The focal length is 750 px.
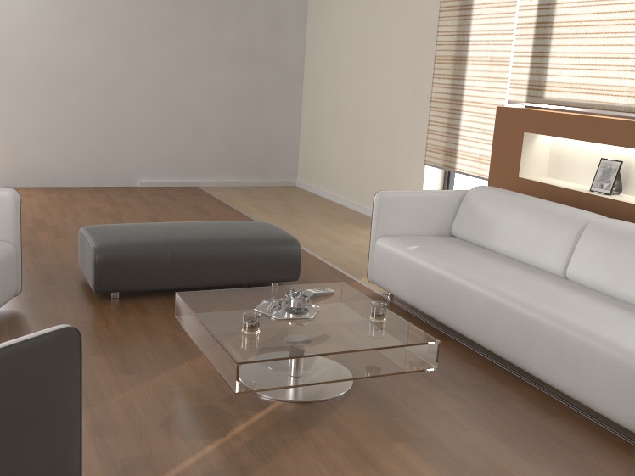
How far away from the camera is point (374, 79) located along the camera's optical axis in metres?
7.28

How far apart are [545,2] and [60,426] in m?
4.35

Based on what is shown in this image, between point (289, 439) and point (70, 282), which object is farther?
point (70, 282)

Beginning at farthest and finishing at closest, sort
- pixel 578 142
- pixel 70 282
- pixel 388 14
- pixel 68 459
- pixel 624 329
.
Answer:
1. pixel 388 14
2. pixel 578 142
3. pixel 70 282
4. pixel 624 329
5. pixel 68 459

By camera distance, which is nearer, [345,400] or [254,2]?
[345,400]

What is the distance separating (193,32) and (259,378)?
5958mm

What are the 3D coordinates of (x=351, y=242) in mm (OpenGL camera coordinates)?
(284, -35, -6247)

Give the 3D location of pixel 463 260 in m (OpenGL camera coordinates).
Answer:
(0.83, -0.12, -4.27)

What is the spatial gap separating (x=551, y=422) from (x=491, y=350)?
2.04ft

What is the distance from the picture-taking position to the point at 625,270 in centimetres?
372

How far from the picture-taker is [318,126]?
8.45 meters

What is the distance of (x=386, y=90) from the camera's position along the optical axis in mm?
7082

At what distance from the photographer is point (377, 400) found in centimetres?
327

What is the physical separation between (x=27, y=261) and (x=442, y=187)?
3.52m

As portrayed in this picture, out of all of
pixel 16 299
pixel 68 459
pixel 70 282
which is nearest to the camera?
pixel 68 459

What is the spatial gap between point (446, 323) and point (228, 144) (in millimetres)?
5031

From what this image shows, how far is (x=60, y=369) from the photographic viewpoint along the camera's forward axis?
2023mm

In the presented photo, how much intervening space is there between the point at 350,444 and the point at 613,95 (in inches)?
116

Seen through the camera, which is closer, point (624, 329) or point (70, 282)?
point (624, 329)

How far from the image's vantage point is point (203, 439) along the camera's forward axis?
2822mm

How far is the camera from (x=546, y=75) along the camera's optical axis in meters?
5.14

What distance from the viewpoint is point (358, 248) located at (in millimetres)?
6052

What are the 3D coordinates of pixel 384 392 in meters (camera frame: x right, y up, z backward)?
(0.30, -0.69, -3.35)
